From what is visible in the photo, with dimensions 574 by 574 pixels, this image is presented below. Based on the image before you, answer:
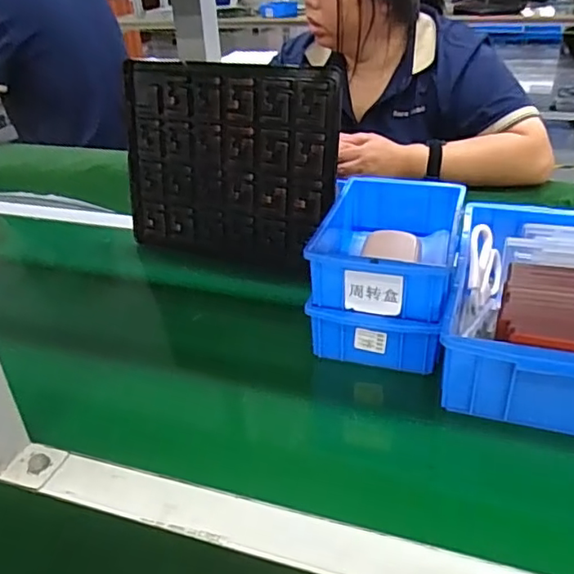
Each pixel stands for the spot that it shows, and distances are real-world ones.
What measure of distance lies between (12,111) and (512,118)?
3.872 feet

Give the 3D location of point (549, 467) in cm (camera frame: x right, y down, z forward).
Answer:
(24.2, 16.7, 53.0)

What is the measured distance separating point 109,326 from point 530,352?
1828mm

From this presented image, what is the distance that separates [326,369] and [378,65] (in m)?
0.604

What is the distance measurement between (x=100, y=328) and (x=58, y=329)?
146 mm

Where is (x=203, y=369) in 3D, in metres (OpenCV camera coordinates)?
(-0.139, 0.136, 0.952)

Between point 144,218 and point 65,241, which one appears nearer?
point 144,218

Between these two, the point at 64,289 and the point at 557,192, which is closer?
the point at 557,192

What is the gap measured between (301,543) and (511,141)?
0.729m

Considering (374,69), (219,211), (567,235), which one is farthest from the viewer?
(374,69)

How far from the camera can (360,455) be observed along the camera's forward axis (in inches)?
25.09

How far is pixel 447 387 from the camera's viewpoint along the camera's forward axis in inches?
19.79

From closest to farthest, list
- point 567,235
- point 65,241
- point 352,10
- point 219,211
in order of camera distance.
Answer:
point 567,235
point 219,211
point 352,10
point 65,241

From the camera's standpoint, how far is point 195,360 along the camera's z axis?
947mm

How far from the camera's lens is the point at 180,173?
77.0 cm

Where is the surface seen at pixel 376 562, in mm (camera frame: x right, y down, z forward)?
(61, 186, 389)

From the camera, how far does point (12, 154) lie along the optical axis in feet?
4.058

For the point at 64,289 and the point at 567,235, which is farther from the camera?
the point at 64,289

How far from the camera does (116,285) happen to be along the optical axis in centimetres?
198.6

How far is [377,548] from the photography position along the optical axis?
0.397 m

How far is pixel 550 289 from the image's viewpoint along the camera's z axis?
53.9 cm

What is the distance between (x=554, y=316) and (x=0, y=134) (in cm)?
157.5

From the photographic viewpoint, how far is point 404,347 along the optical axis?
1.809 ft
